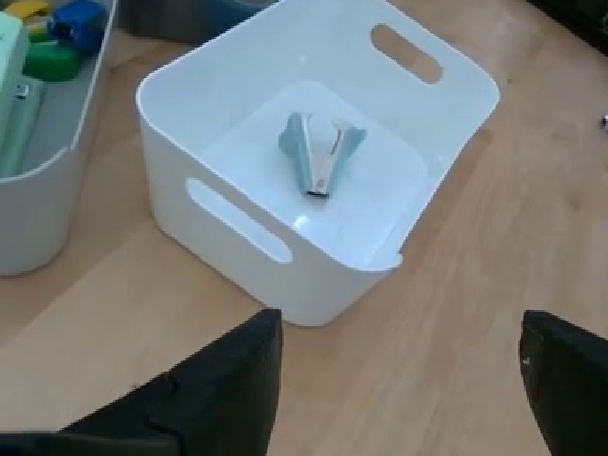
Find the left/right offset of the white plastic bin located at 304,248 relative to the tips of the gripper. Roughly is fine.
30 mm to the left.

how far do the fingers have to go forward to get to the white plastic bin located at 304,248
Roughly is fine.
98 mm.

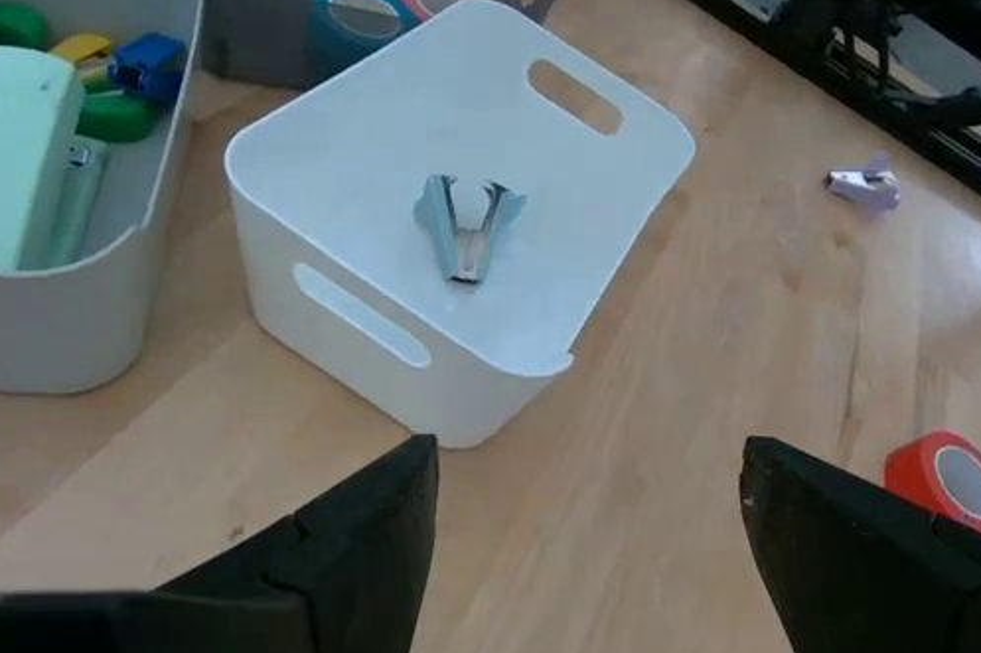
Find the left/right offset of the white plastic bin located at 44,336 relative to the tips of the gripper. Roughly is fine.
157 mm to the left.

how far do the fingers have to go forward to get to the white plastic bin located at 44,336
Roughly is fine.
85 mm.

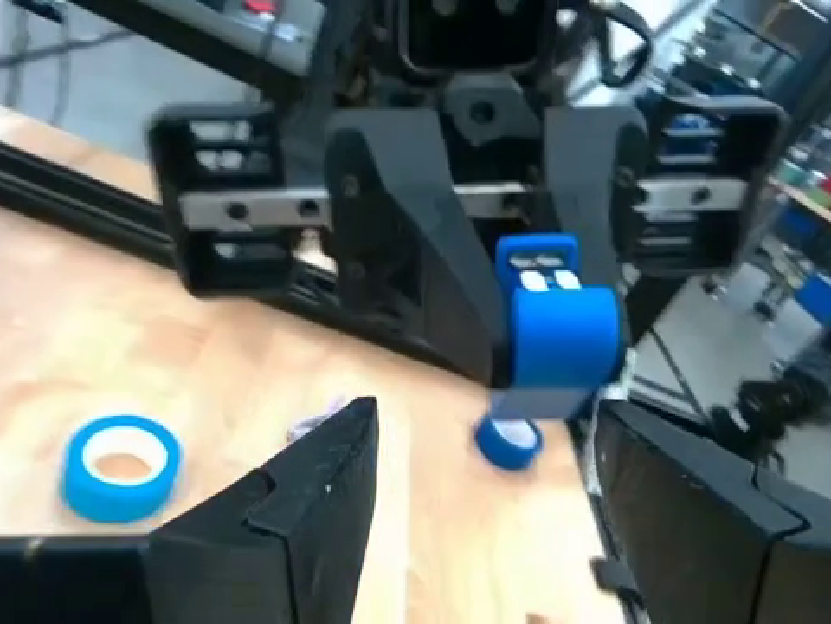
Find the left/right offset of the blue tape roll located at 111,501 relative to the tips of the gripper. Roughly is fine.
189 mm to the left.

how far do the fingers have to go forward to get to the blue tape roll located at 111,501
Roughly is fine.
161 mm.

